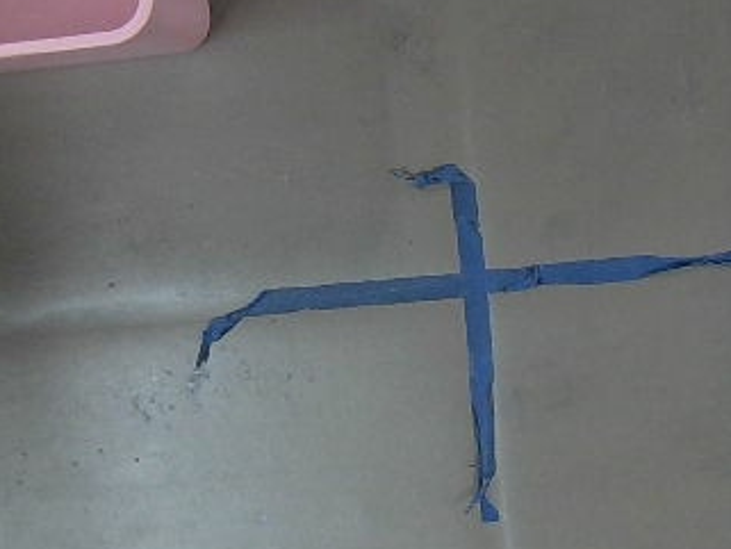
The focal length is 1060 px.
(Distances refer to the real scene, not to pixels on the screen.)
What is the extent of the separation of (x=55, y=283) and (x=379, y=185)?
5.47 inches

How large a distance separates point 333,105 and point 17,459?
20.0cm

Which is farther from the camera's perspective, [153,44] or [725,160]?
[725,160]

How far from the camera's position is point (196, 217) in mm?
444

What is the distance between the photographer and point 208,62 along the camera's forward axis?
437 millimetres

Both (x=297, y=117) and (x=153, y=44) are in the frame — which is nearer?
(x=153, y=44)

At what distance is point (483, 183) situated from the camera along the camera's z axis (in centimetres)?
42.8

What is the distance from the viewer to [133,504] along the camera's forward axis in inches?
18.16

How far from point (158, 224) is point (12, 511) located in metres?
0.139

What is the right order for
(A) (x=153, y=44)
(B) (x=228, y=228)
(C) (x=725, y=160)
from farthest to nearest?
(B) (x=228, y=228), (C) (x=725, y=160), (A) (x=153, y=44)

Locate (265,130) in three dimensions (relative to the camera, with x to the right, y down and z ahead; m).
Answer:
(-0.039, -0.057, 0.437)

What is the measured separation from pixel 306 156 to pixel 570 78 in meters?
0.110

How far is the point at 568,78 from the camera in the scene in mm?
420

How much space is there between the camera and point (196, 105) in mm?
440

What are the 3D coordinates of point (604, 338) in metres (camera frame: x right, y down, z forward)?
(0.098, 0.026, 0.428)

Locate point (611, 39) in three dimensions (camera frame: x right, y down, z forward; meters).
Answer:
(0.097, -0.093, 0.416)

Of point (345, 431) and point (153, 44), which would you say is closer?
point (153, 44)

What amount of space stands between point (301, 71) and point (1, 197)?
13.2 cm

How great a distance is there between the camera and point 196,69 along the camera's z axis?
43.8 cm

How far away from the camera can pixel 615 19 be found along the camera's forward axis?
0.415m

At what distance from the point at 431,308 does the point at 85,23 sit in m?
0.175

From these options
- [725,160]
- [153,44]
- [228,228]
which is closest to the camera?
[153,44]

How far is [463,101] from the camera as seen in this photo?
1.397ft
